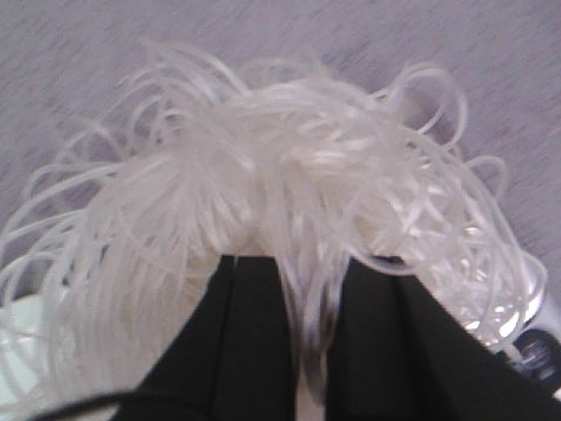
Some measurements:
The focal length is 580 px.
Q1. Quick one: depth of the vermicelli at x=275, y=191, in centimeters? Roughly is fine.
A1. Estimated at 13 cm.

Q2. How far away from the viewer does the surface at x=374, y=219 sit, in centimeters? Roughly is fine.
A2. Roughly 14 cm.

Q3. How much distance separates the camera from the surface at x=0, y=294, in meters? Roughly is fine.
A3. Roughly 0.28 m from the viewpoint.

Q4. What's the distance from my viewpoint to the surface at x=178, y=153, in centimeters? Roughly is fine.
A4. Roughly 15 cm.

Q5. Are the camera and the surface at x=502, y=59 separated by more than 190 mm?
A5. yep

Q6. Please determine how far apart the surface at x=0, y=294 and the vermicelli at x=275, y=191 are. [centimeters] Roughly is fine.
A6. About 21 cm, straight-line.

